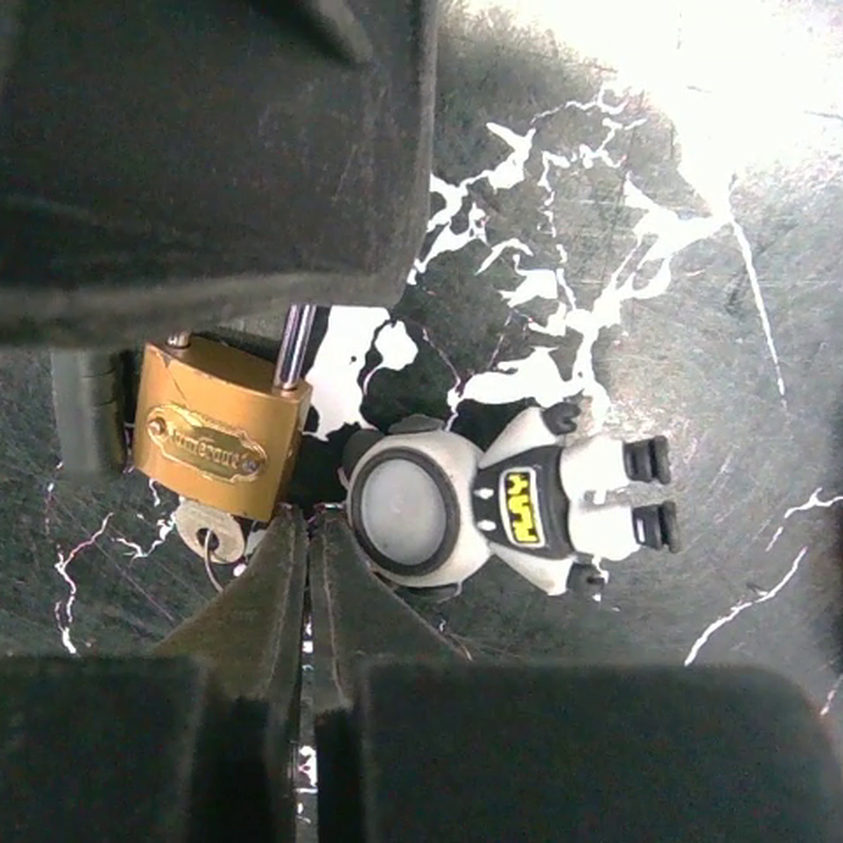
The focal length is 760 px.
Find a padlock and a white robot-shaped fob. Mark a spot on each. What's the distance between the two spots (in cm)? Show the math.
Padlock: at (222, 403), depth ≈ 13.1 cm
White robot-shaped fob: at (455, 504), depth ≈ 11.7 cm
Difference across the image ≈ 4.1 cm
Depth difference = 13.1 - 11.7 = 1.4 cm
Total distance = √(difference across the image² + depth difference²) = √(4.1² + 1.4²) = 4.3 cm
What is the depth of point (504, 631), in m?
0.155
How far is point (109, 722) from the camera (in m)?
0.033
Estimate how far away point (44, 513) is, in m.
0.161
